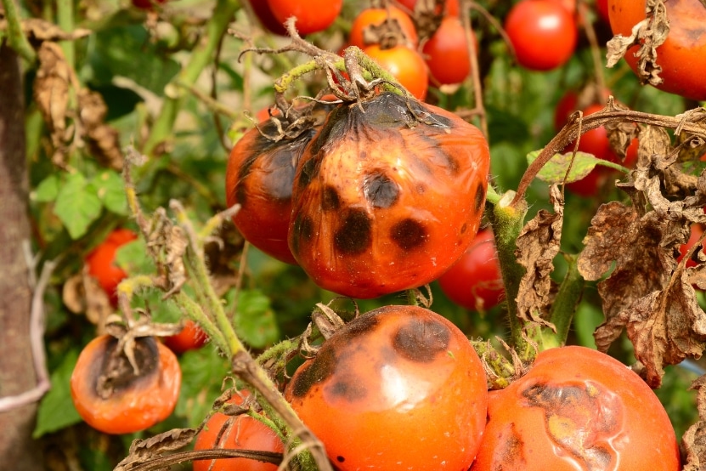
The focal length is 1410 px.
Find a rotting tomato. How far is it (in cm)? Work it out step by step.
Position in the image: (386, 196)
Opposite edges: (313, 278), (458, 117)
Size in the image = √((458 − 313)² + (278 − 117)²) = 217 px
True size ≈ 7.0 cm
Distance = focal length × true size / size in the image = 1410 × 7.0 / 217 = 45.5 cm
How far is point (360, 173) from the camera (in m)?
0.449
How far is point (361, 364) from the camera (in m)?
0.445
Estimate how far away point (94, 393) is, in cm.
58.3
